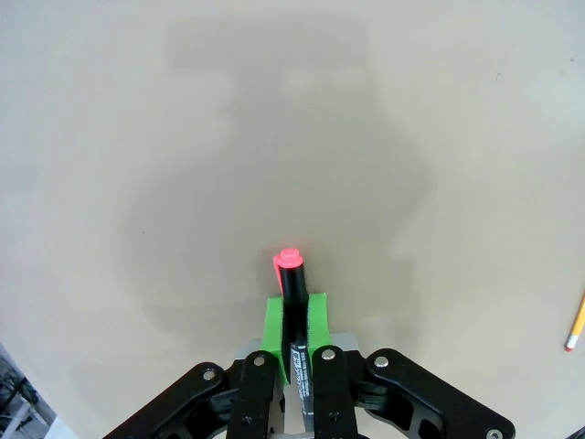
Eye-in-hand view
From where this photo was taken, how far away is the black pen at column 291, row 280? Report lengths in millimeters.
141
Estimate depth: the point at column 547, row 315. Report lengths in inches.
6.7
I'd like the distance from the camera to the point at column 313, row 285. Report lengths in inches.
6.1
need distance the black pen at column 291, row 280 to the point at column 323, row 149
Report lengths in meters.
0.057
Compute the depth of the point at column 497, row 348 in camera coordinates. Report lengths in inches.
7.0
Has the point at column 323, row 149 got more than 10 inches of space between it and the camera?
no
